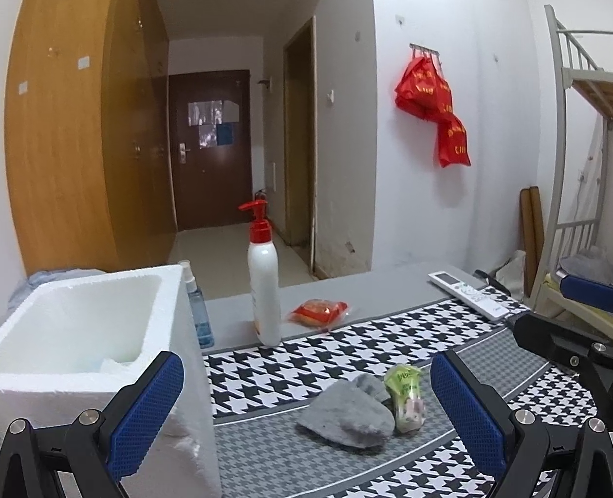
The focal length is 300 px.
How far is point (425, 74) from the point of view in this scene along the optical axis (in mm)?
1194

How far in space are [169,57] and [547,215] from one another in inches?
168.81

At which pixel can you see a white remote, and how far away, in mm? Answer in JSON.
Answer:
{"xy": [470, 293], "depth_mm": 487}

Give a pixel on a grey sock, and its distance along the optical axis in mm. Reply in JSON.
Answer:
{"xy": [345, 416], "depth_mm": 262}

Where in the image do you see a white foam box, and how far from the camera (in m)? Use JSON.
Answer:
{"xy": [75, 341], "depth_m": 0.240}

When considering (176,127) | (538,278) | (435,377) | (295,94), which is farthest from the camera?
(176,127)

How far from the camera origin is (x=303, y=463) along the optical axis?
228 mm

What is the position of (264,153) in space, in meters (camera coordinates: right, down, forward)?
(-0.528, -1.206, 3.608)

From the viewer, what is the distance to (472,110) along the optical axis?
1.438 meters

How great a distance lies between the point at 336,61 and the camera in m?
1.558

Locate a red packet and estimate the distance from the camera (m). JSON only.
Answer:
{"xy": [318, 310], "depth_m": 0.449}

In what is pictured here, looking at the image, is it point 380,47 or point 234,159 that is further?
point 234,159

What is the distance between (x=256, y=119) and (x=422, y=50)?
8.681 feet

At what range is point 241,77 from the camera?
3.257m

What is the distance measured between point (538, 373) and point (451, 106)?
1.377 meters

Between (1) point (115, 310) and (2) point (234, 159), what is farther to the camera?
(2) point (234, 159)

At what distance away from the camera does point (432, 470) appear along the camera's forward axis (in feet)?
0.671

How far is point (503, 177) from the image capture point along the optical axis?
1.689 meters

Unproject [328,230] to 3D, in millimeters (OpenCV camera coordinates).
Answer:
(149, -122, 2034)

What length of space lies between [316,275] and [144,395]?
7.378 feet

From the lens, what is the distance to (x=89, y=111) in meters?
0.951

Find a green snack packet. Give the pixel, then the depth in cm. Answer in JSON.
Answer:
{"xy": [406, 396], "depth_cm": 26.1}
